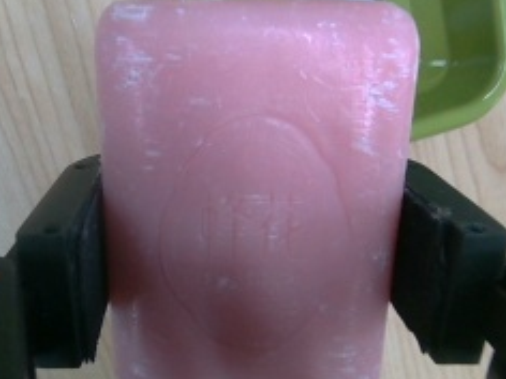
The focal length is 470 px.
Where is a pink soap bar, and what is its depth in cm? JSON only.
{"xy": [256, 88], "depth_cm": 6.1}
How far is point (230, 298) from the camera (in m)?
0.068
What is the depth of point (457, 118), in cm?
13.6
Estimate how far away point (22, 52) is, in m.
0.151
